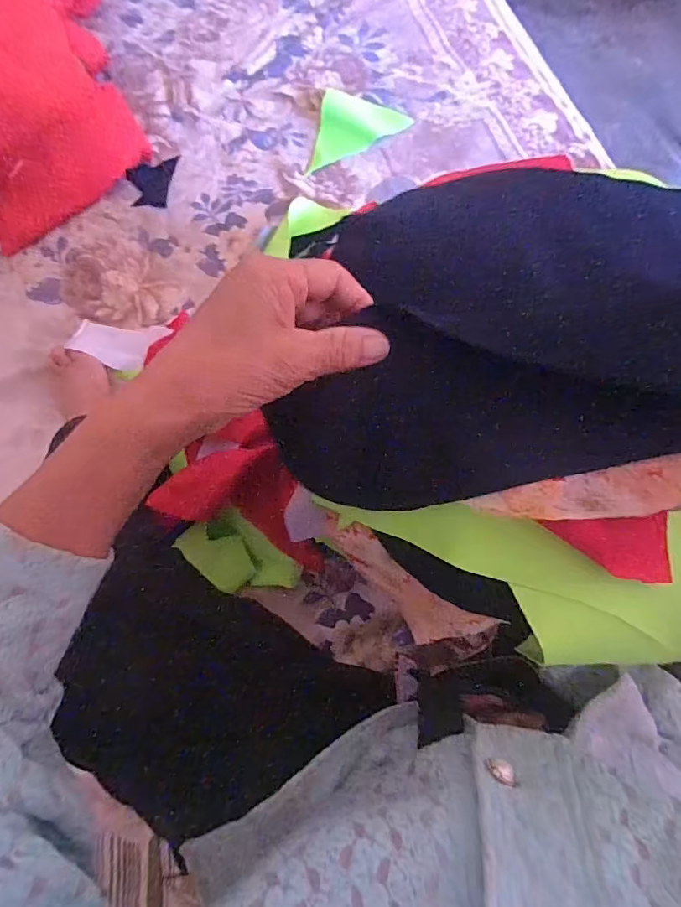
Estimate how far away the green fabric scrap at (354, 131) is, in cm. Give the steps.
Opposite edges: (318, 123), (413, 123)
Physical size ≈ 14.8 cm
Apparent size = 413 - 318 = 95 px
Focal length ≈ 470 px
Depth = focal length × physical size / apparent size = 470 × 14.8 / 95 = 73.2 cm
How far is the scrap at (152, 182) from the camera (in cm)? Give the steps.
Opposite edges: (126, 175), (174, 174)
Physical size ≈ 7.3 cm
Apparent size = √((174 - 126)² + (175 - 174)²) = 48 px
Depth = focal length × physical size / apparent size = 470 × 7.3 / 48 = 71.5 cm
